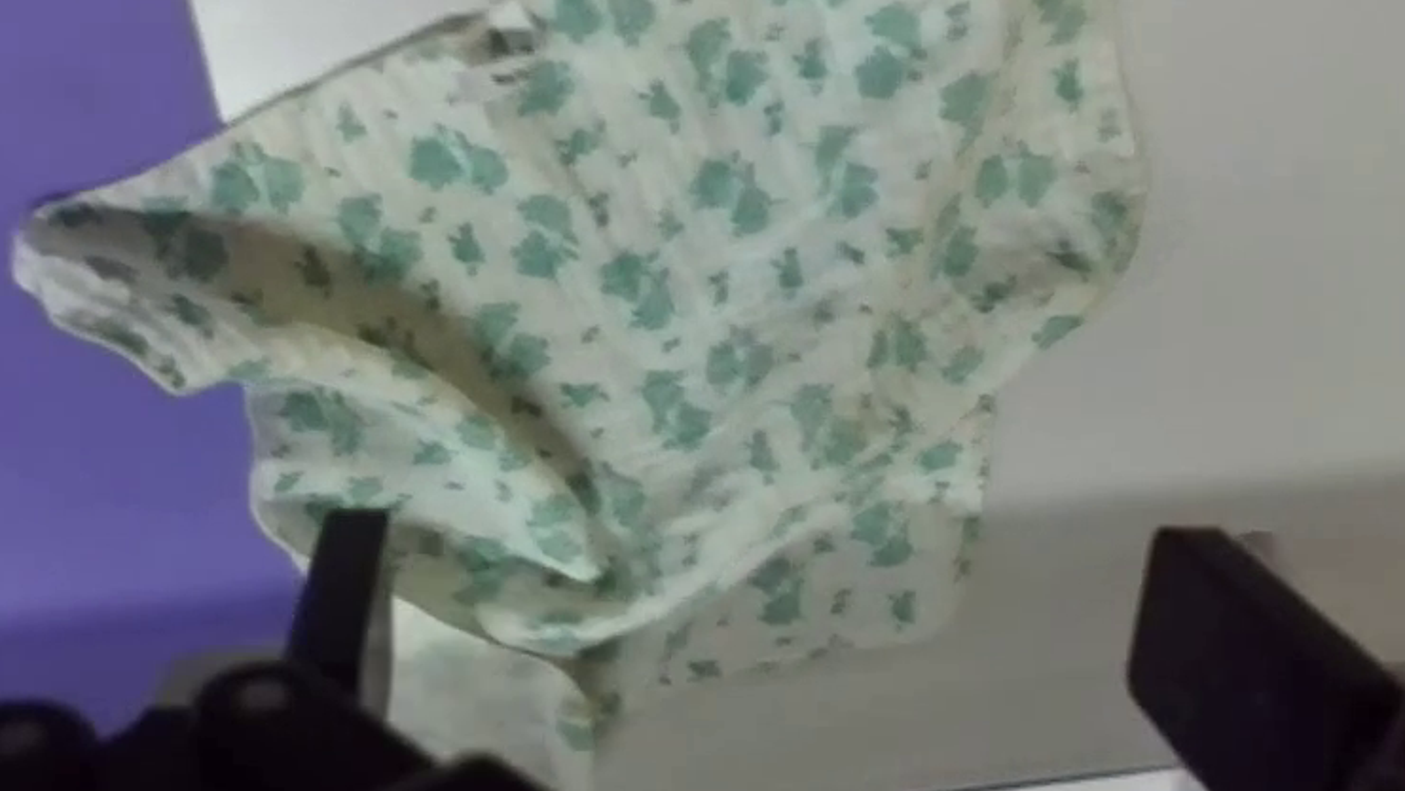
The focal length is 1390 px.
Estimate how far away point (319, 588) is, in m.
0.14
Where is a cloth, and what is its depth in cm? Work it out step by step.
Pixel: (749, 192)
Opposite edges: (264, 528), (1130, 101)
Size in the image = √((1130 - 264)² + (528 - 101)²) = 966 px
Actual size ≈ 27.5 cm
Depth = focal length × actual size / size in the image = 1390 × 27.5 / 966 = 39.6 cm
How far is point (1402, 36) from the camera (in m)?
0.40
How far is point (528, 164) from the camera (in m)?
0.37
